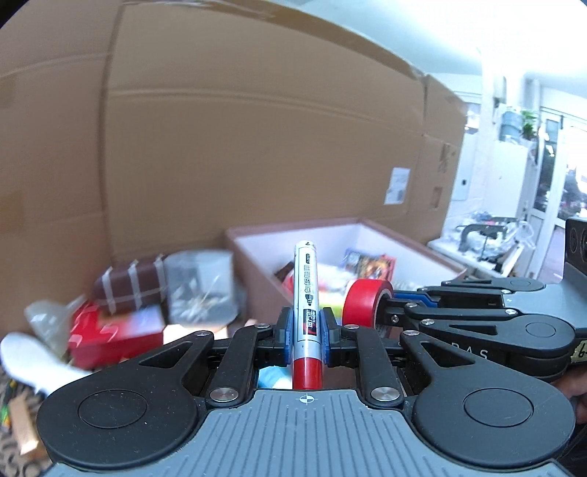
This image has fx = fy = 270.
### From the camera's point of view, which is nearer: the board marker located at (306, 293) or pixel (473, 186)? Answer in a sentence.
The closer one is the board marker located at (306, 293).

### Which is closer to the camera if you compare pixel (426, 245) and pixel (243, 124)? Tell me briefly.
Should be pixel (243, 124).

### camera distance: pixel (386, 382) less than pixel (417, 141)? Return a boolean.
true

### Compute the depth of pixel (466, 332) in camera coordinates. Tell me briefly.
Roughly 11.1 centimeters from the viewpoint.

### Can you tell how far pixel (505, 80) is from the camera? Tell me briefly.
Somewhere near 92.0 centimeters.

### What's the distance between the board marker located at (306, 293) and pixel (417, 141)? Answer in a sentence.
It comes to 63.2 centimeters.

